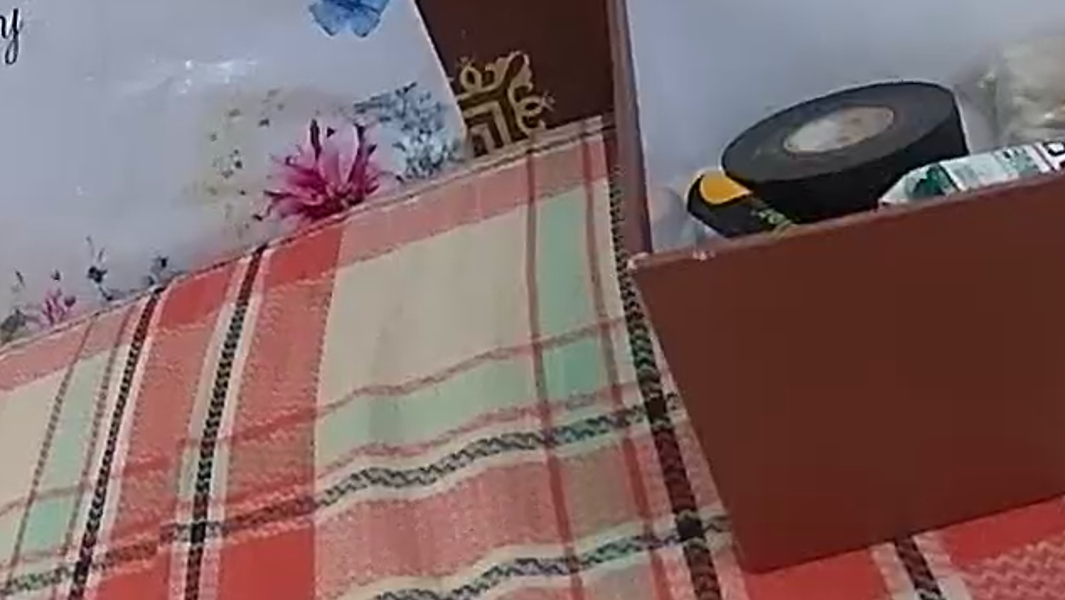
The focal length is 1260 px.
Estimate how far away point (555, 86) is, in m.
0.511
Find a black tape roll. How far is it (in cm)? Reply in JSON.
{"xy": [828, 154], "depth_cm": 37.7}
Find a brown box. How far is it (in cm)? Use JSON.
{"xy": [904, 368], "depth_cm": 27.0}
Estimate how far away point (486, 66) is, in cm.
50.0
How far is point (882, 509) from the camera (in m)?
0.305
